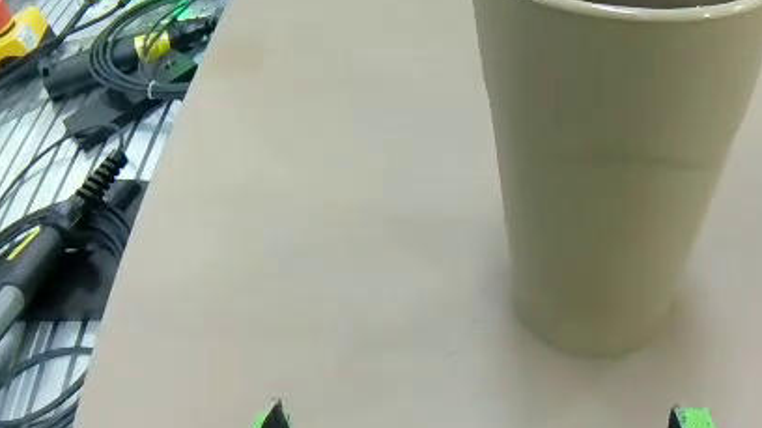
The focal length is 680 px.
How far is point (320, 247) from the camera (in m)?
0.307
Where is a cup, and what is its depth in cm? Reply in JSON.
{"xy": [652, 58], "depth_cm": 14.5}
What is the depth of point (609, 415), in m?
0.244
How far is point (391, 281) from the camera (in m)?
0.291
